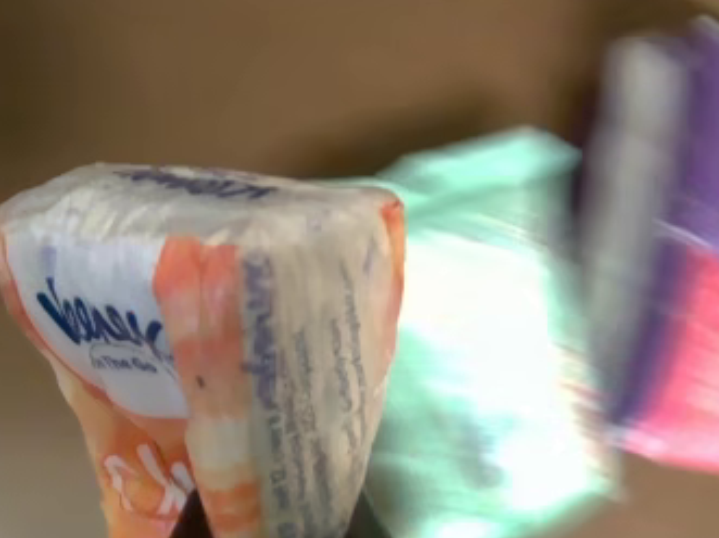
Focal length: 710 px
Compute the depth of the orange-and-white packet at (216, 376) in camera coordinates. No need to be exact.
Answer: approx. 6 centimeters
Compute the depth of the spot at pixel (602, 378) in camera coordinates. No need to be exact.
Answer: approx. 23 centimeters
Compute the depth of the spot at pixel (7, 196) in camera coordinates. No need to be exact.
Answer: approx. 18 centimeters
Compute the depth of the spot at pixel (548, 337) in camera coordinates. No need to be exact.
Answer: approx. 23 centimeters
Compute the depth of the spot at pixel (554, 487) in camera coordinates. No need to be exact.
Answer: approx. 23 centimeters
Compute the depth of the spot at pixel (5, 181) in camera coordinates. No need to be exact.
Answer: approx. 17 centimeters
